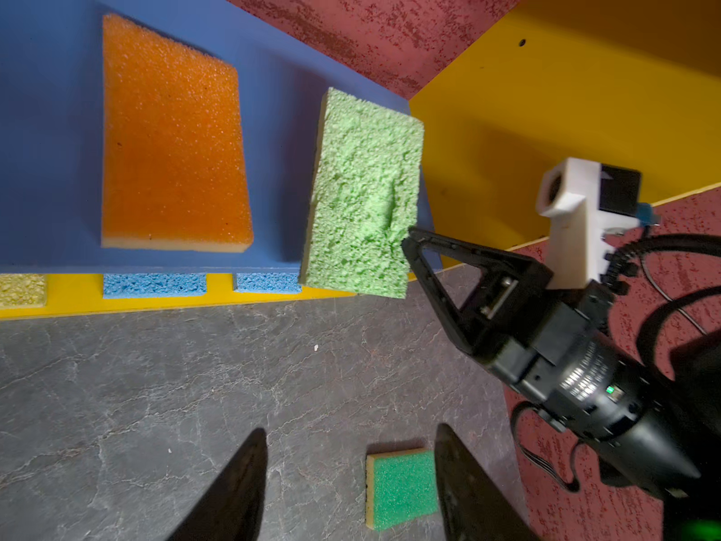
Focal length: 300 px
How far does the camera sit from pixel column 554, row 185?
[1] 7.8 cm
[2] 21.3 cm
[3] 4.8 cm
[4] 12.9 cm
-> 2
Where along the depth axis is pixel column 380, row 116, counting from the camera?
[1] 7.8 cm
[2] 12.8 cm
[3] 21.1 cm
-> 3
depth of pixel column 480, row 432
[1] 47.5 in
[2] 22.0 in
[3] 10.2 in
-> 2
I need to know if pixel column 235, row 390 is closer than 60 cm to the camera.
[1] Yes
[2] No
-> 1
